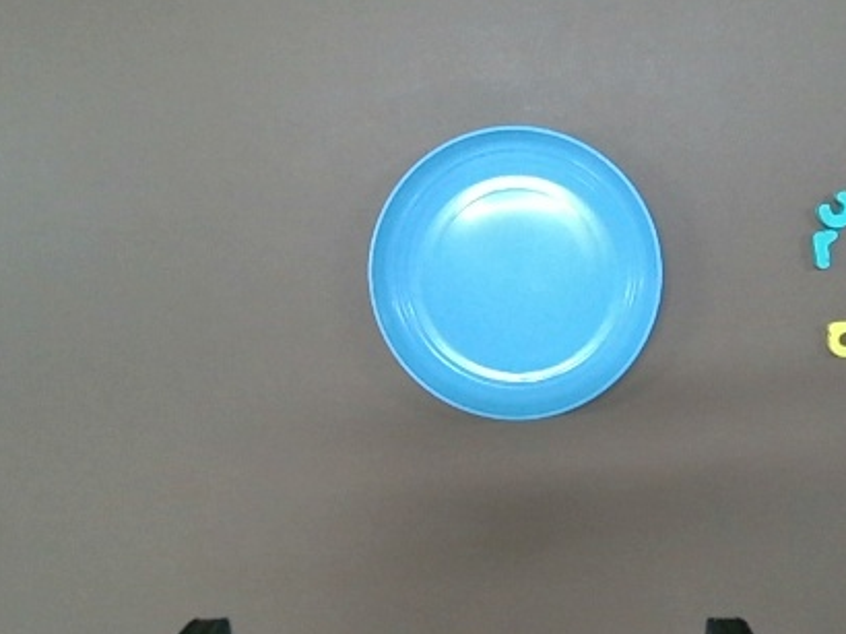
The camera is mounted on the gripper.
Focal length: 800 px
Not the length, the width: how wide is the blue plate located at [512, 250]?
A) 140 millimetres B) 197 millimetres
B) 197 millimetres
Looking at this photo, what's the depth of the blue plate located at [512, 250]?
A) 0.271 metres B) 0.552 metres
B) 0.552 metres
